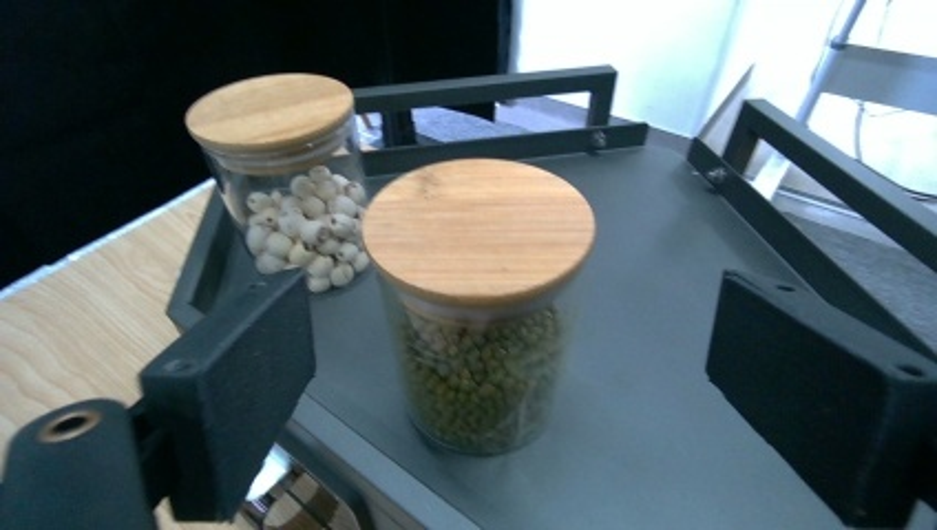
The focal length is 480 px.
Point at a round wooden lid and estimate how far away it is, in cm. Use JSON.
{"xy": [268, 113], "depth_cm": 19.3}
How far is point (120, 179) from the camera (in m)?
1.10
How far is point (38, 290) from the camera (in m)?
0.42
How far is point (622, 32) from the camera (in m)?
1.54
